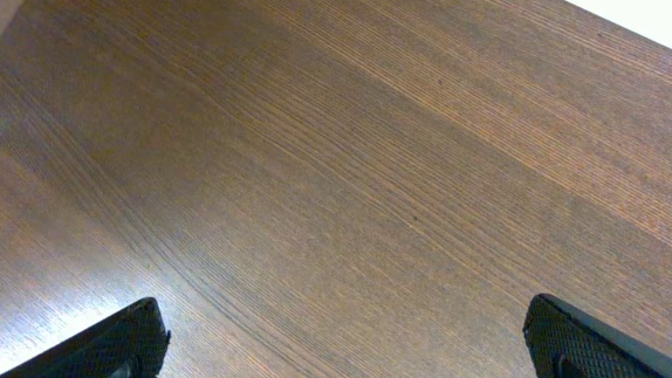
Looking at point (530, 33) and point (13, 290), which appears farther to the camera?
point (13, 290)

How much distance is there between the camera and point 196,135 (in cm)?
39.6

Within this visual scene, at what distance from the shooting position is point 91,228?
408mm

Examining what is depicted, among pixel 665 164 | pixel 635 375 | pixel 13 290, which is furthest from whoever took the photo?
pixel 13 290

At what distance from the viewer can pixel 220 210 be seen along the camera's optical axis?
0.381 meters

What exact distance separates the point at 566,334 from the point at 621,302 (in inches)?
11.71

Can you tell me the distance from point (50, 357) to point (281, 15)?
38.5 cm

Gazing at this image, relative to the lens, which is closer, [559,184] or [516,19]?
[559,184]

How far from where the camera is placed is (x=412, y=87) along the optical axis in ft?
1.166

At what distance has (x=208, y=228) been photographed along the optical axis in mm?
382

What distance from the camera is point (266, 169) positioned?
0.376 metres

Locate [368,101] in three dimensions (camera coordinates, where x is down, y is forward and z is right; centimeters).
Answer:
(-8.4, 36.3, 3.1)

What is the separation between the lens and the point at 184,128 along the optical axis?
0.399 m

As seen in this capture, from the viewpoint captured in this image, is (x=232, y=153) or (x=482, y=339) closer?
(x=482, y=339)

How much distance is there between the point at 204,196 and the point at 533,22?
355 mm

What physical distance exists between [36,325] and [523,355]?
1.576 feet

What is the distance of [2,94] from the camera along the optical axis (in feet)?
1.483

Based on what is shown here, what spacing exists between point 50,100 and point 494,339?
1.726ft

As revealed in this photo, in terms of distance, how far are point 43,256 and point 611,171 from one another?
565mm

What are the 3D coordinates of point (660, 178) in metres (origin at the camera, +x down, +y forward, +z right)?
(-0.009, 0.304, 0.271)

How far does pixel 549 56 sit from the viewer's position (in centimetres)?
33.3

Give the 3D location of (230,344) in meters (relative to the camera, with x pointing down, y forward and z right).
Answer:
(0.147, 0.365, -0.100)

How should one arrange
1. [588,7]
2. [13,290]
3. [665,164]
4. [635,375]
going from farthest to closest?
[13,290] → [588,7] → [665,164] → [635,375]
